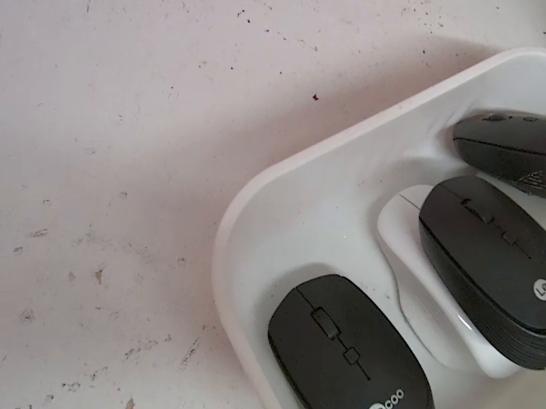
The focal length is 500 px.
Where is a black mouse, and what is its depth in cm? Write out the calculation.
Location: (354, 375)
Edges: (302, 406), (411, 352)
Span in the image = sqrt((411 - 302)^2 + (406 - 352)^2) = 122 px
Physical span ≈ 5.8 cm
Distance = focal length * physical span / span in the image = 500 * 5.8 / 122 = 23.8 cm
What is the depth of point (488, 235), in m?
0.245
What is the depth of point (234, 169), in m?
0.283
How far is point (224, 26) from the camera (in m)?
0.314
